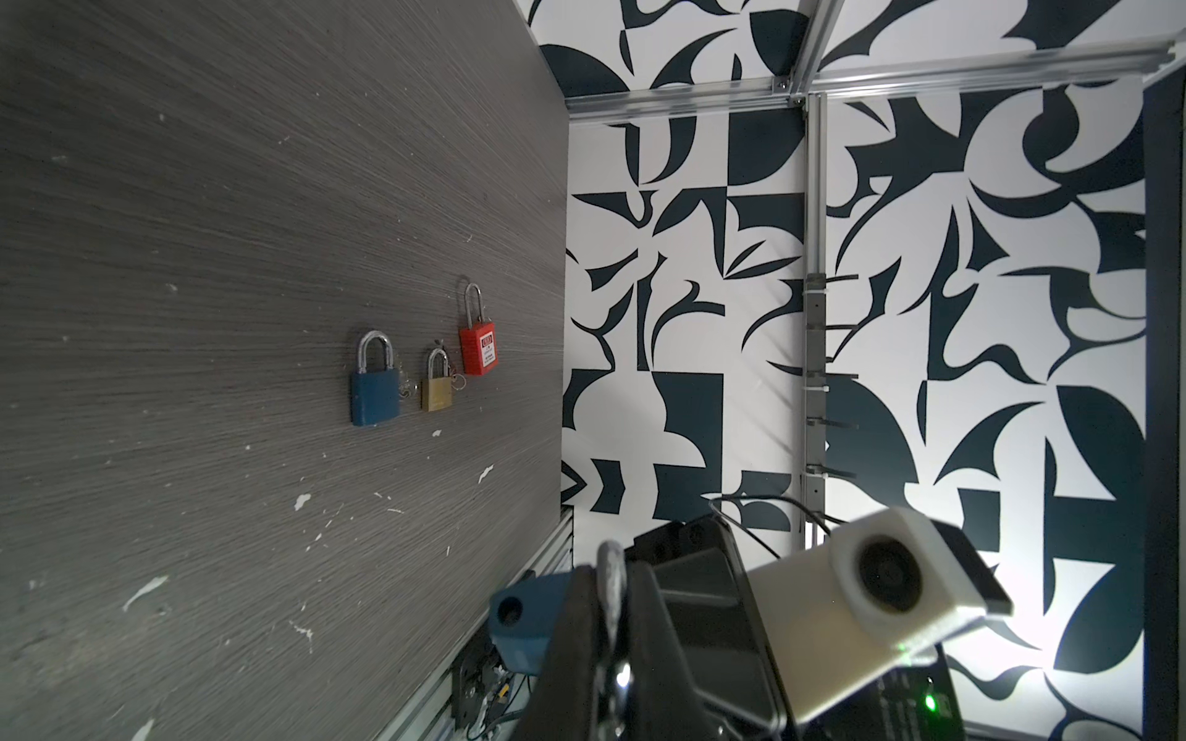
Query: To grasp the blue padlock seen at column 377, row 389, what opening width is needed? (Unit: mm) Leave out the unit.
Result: 38
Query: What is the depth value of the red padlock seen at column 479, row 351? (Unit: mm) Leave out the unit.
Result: 427
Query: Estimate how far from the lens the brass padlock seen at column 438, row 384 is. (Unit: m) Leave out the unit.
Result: 0.38
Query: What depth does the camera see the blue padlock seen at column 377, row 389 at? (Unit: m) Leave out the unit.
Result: 0.30
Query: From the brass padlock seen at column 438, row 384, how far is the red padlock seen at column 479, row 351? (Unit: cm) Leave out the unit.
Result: 6
